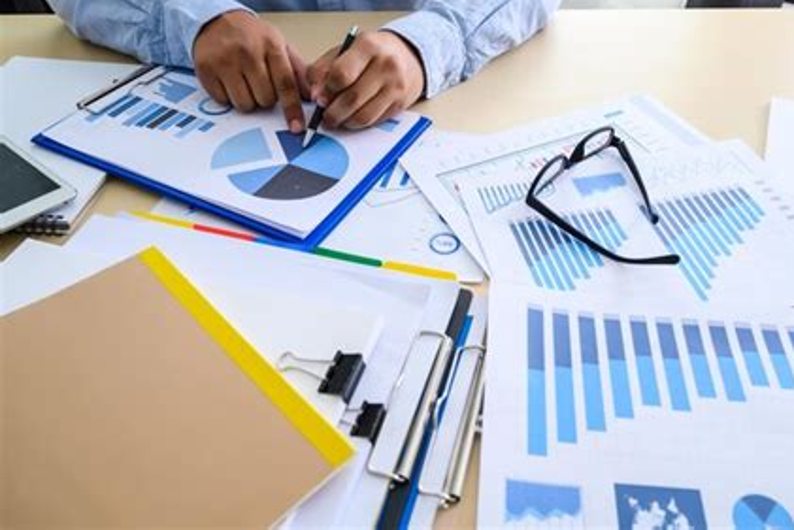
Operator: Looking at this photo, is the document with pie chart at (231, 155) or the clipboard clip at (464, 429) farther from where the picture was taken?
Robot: document with pie chart
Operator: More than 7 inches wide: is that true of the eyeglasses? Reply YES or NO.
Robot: NO
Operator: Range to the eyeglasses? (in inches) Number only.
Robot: 26.0
